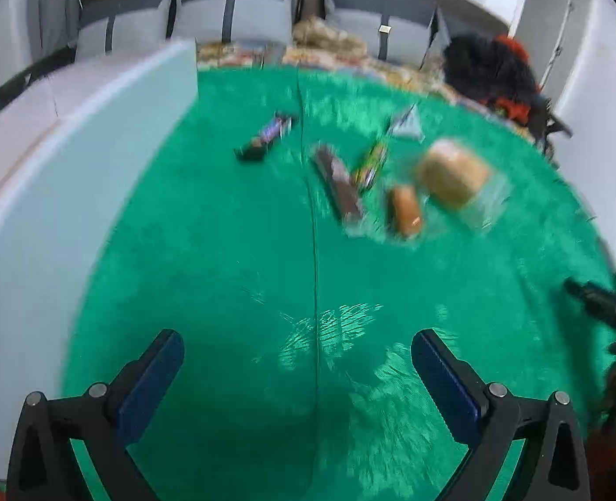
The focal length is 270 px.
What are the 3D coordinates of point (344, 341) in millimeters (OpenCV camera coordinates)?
(24, 58, 165)

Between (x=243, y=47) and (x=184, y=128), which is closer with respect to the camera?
(x=184, y=128)

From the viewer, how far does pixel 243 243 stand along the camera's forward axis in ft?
0.653

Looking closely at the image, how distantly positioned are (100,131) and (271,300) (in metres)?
0.182

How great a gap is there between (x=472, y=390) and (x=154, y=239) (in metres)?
0.220

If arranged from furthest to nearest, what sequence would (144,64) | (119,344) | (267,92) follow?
(267,92) → (144,64) → (119,344)

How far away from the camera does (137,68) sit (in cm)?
17.5

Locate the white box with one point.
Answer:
(51, 180)

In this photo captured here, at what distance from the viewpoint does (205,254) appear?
0.189m

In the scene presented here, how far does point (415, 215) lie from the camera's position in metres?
0.223

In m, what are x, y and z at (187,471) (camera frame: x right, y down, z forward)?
(-0.065, 0.122, 0.101)

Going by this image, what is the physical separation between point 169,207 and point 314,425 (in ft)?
0.663

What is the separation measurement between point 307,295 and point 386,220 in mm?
107

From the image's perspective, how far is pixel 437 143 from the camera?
25.4 centimetres

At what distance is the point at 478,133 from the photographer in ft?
1.454

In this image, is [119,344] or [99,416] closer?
[99,416]

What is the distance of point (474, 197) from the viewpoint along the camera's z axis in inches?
8.91

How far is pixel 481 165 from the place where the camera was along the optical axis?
24.9 centimetres
